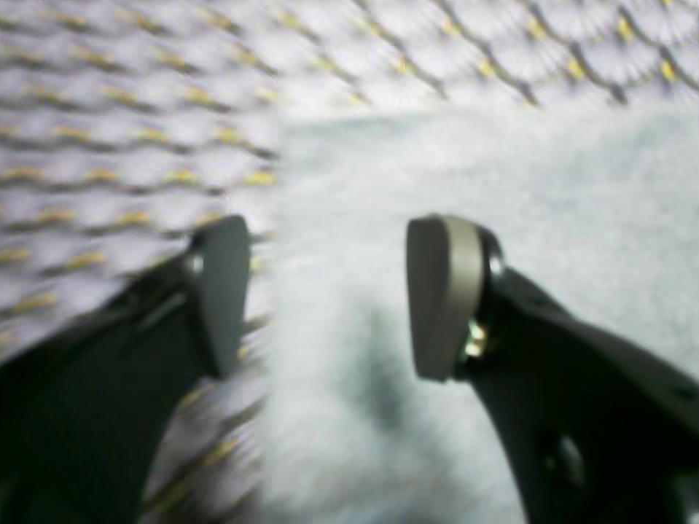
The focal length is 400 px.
[request] Give me the range from the camera to pixel column 9, row 175. [millimetres]
[reply] 184
[request] Estimate the true distance between the T-shirt located at column 513, row 217 and pixel column 453, row 143. [millimetres]
[reply] 42
[request] Distance from camera to the T-shirt located at column 513, row 217: does it exceed 70 mm? Answer yes or no.
[reply] Yes.
[request] In the actual world, pixel column 26, row 185 is how far from pixel column 294, row 74? [millimetres]
[reply] 140
